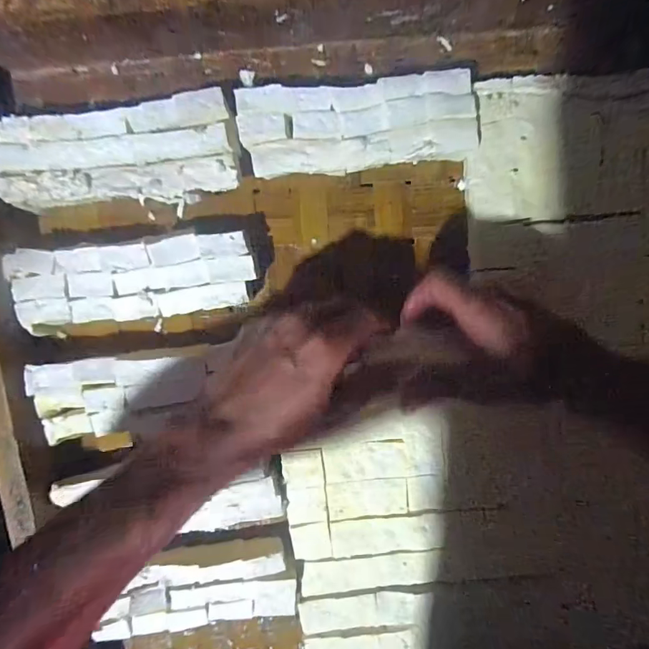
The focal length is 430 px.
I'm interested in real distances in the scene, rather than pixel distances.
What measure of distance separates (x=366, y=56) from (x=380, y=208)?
116mm

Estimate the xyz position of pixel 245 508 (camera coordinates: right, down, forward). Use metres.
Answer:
(-0.063, 0.154, 0.342)

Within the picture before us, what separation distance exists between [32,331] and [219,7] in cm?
26.8

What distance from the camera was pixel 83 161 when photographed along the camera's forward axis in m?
0.343

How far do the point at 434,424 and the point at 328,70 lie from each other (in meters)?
0.294

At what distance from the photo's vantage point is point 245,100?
13.22 inches

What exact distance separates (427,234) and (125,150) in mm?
233

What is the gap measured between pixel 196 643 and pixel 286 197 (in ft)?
1.362

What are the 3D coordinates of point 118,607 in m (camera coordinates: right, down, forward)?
(-0.171, 0.240, 0.346)

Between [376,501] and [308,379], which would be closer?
[308,379]

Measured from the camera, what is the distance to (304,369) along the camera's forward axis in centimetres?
24.5

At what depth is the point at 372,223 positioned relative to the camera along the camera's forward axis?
1.168 feet

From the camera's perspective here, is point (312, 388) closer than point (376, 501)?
Yes

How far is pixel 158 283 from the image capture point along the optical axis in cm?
34.1

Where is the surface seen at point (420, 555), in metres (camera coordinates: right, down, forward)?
(0.087, 0.205, 0.348)

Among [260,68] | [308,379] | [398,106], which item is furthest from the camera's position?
[260,68]

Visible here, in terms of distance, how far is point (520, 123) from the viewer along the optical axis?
1.119ft

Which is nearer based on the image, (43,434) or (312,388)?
(312,388)

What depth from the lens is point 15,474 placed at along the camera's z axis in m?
0.333

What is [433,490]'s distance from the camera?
1.140 feet

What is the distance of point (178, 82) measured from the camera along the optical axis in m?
0.373

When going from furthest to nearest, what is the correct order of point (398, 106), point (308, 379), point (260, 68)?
point (260, 68)
point (398, 106)
point (308, 379)

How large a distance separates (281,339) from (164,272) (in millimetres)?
134
